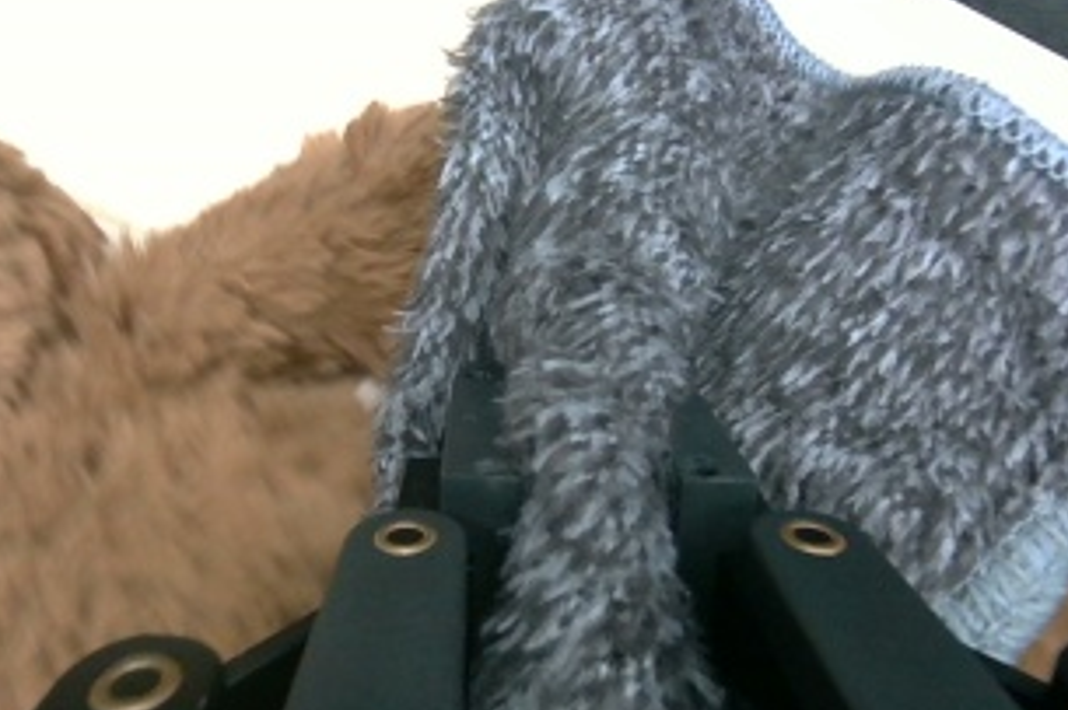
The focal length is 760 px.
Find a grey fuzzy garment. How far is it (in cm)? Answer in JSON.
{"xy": [814, 243], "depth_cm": 12.9}
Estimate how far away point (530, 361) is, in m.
0.091
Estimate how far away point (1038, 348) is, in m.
0.110
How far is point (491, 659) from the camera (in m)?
0.071
